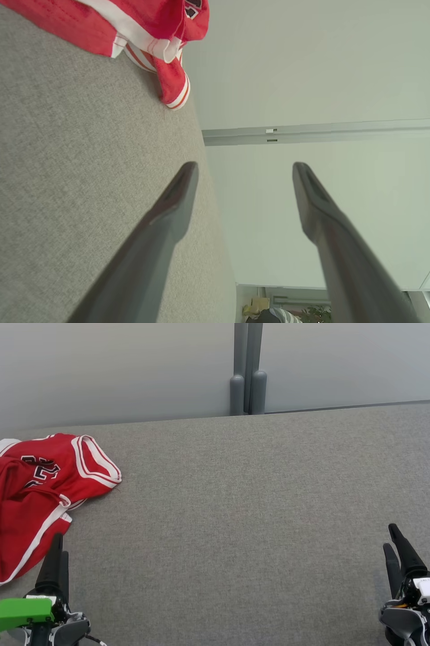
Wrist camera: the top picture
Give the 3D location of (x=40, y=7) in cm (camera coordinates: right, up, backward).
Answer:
(-8.9, 7.8, -12.2)

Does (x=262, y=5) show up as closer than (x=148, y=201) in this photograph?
No

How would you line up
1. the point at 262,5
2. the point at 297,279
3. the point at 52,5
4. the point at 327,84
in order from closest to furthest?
1. the point at 52,5
2. the point at 262,5
3. the point at 327,84
4. the point at 297,279

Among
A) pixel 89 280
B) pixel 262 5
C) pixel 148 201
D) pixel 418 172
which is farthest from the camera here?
pixel 418 172

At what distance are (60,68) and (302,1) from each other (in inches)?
21.84

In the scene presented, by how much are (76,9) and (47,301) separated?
16.5cm

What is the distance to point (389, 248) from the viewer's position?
0.96 m

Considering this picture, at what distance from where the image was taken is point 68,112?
0.487 feet

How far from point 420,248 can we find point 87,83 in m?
1.32

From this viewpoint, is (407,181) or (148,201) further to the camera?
(407,181)

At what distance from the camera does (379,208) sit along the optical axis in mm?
845

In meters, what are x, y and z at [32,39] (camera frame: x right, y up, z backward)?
(-0.096, 0.065, -0.128)

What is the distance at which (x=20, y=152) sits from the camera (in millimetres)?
122

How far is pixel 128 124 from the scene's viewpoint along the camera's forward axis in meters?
0.20

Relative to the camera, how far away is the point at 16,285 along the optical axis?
12.3cm

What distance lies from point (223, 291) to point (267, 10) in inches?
25.16

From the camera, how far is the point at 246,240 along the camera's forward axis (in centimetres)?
107.4

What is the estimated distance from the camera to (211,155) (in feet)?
2.67

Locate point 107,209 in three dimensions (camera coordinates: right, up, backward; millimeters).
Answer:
(-78, -35, -181)

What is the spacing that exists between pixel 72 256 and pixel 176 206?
10.8 cm

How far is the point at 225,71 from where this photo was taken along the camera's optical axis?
24.88 inches

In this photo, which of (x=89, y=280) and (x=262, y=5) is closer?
(x=89, y=280)

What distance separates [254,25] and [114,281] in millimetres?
617
